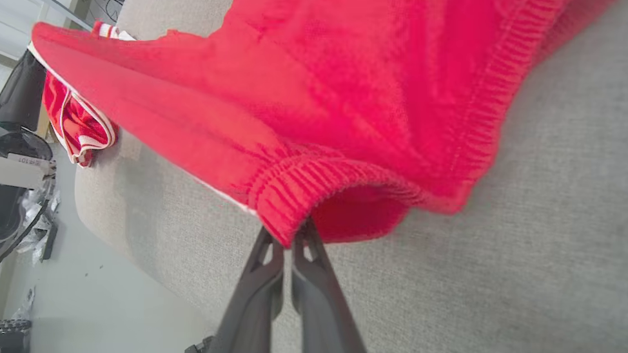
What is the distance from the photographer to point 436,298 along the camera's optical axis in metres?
0.142

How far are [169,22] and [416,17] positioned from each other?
0.327m

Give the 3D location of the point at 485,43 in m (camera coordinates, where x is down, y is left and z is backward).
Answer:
(-0.057, -0.074, -0.146)

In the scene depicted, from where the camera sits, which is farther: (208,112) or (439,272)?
(208,112)

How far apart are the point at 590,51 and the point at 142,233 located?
0.348m

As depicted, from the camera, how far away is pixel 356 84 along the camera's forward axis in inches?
6.83

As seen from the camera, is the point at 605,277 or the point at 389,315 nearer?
the point at 605,277

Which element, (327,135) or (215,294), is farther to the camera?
(215,294)

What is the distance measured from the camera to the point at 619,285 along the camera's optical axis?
0.362ft

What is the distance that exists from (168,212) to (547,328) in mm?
273

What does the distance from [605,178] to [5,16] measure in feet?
7.992

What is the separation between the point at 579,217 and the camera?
12.0 centimetres

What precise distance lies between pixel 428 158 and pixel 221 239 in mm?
155

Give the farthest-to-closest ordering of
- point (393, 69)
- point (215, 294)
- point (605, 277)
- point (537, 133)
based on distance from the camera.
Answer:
point (215, 294) > point (393, 69) > point (537, 133) > point (605, 277)

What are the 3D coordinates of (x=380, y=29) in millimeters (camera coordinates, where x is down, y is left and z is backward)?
(-76, -34, -171)

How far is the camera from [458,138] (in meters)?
0.148

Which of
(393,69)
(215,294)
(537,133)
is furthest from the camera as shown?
(215,294)

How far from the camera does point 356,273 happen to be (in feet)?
0.542

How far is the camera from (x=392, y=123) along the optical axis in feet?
0.524

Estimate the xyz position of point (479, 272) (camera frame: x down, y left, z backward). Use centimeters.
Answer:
(4.0, -6.8, -13.5)

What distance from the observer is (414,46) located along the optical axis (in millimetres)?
162

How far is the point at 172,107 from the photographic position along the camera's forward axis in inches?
7.37

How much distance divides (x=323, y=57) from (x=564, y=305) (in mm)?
161
